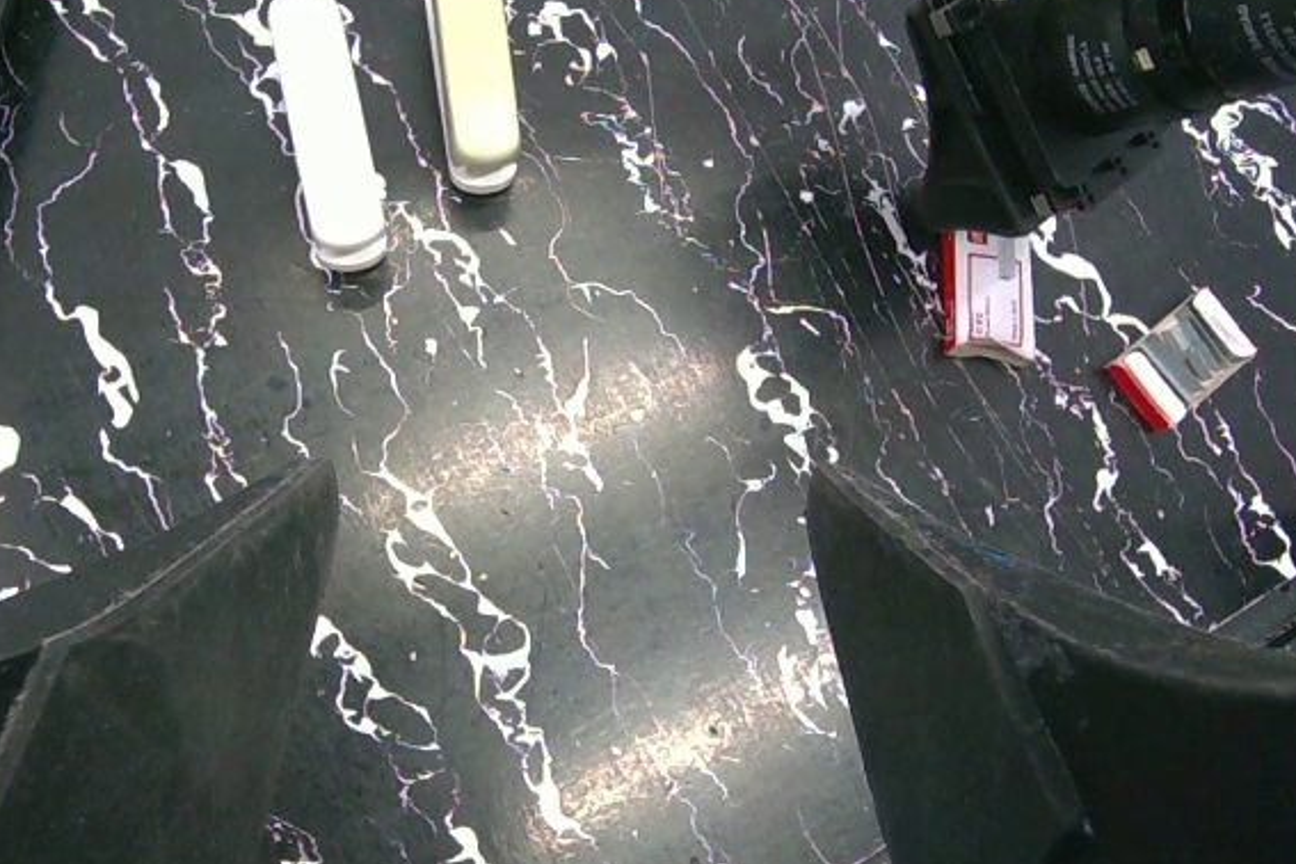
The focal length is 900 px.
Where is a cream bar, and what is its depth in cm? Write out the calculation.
Location: (469, 60)
Edges: (432, 63), (509, 53)
Size in the image = √((509 − 432)² + (63 − 53)²) = 78 px
True size ≈ 3.2 cm
Depth = focal length × true size ÷ size in the image = 900 × 3.2 ÷ 78 = 36.9 cm
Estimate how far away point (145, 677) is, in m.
0.085
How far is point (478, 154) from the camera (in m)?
0.361
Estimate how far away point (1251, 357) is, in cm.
43.0
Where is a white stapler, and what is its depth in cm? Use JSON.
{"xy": [330, 129], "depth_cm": 34.3}
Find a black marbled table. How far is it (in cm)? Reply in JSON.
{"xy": [622, 734], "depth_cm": 34.4}
